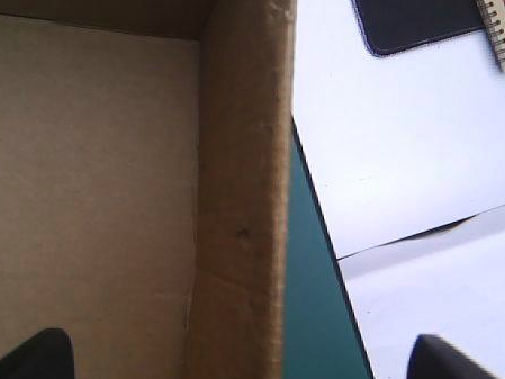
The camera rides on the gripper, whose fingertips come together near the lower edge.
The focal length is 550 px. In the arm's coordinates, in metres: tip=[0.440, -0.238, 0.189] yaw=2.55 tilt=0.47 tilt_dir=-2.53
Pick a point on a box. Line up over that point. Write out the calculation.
Box: pixel (82, 174)
Going straight down, the gripper lands at: (188, 320)
Offset right in the picture ≈ -0.045 m
Offset up in the picture ≈ 0.059 m
Picture right, in the arm's axes = (cos(yaw), sin(yaw)) = (cos(2.55), sin(2.55)) = (-0.830, 0.558)
Picture up, in the arm's axes = (-sin(yaw), cos(yaw)) = (-0.558, -0.830)
Move = offset right × picture right + offset up × picture up = -0.045 × (-0.830, 0.558) + 0.059 × (-0.558, -0.830) = (0.004, -0.074) m
Goal = tip + move = (0.440, -0.238) + (0.004, -0.074) = (0.444, -0.312) m
Distance to move = √(0.004² + (-0.074)²) = 0.074 m
Lined up to begin with (within 0.02 m)? 0.074 ≥ 0.02, so no
